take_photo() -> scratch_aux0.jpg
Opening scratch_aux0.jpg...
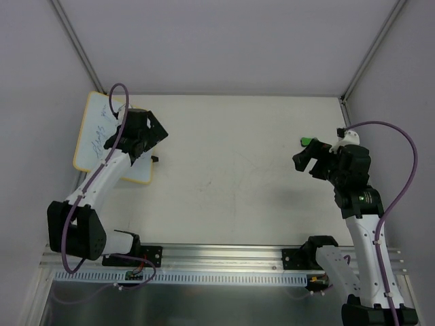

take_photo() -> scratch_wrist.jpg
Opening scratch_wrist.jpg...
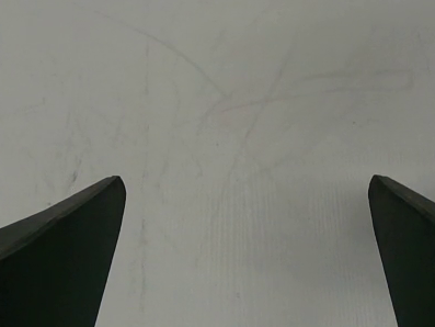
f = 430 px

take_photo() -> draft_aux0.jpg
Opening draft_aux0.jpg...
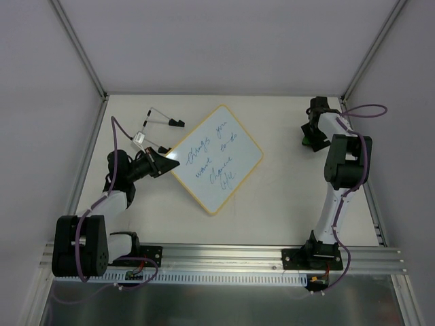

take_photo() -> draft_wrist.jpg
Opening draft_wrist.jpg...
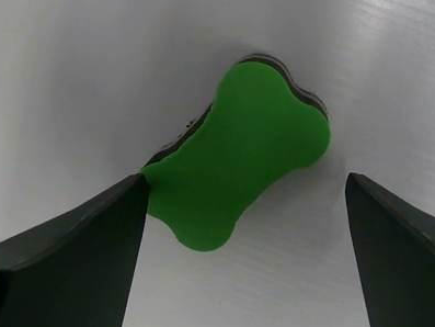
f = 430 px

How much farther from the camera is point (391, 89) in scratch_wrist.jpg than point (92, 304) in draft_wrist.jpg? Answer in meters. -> 0.235 metres
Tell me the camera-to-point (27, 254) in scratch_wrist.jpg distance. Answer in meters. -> 0.093 metres
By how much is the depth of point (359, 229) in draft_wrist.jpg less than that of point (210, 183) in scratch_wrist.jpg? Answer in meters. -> 0.275 metres
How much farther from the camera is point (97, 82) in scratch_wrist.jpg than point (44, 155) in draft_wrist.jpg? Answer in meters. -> 0.299 metres
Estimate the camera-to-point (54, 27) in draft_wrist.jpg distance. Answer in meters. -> 0.162 metres
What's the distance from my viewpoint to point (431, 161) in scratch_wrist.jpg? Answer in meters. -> 0.324 metres
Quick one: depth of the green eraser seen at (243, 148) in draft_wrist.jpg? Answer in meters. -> 0.145 metres
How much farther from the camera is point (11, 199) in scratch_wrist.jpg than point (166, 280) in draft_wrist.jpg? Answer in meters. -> 0.327 metres
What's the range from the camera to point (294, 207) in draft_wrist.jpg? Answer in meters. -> 0.172 metres
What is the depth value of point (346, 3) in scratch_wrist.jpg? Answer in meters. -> 0.365 metres
